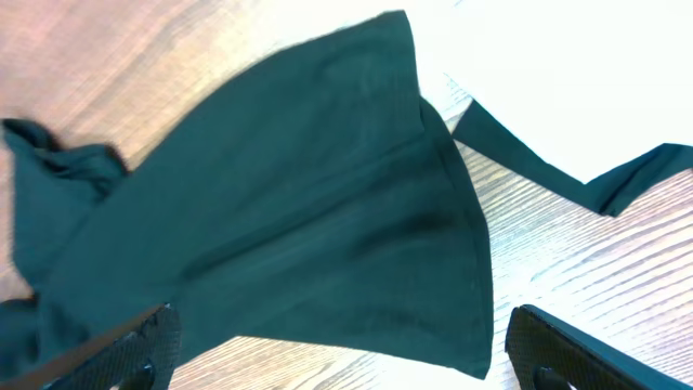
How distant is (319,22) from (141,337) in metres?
0.299

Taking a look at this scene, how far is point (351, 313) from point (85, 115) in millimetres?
358

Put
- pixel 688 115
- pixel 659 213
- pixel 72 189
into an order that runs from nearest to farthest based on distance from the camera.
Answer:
pixel 688 115 → pixel 659 213 → pixel 72 189

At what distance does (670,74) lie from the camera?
261 mm

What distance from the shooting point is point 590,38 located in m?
0.268

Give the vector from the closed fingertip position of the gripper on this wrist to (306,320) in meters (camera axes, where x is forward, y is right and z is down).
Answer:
(0.267, -0.037, 0.096)

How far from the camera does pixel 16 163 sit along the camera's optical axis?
1.290 ft

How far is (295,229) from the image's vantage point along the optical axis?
1.130 feet

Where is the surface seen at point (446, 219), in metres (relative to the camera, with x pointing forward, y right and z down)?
(0.318, 0.093, 0.023)

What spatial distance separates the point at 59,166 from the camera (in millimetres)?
380

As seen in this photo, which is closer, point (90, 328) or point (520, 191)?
point (520, 191)

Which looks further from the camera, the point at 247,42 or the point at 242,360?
the point at 242,360

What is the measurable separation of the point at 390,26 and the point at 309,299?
264mm

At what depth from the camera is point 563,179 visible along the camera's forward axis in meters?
0.295

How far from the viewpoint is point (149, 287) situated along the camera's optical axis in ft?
1.268

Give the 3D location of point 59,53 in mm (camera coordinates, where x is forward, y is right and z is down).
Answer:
(373, -305, -150)

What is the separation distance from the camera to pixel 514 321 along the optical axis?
93mm

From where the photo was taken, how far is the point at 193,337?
385 mm

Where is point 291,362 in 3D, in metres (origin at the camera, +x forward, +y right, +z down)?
(0.392, -0.058, 0.189)

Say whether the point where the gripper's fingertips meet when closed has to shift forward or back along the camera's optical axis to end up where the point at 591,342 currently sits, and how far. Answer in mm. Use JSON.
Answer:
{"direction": "back", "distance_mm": 26}

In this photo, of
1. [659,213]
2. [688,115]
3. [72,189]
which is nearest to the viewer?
[688,115]

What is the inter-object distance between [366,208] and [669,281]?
10.43 inches

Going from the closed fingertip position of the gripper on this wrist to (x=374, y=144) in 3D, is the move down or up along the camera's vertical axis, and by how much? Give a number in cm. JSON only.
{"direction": "up", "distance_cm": 7.7}

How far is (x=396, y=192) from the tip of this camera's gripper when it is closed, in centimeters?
23.2

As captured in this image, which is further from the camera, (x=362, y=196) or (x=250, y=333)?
(x=250, y=333)

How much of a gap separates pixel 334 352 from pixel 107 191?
30.1 centimetres

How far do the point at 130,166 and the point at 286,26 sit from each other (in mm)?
228
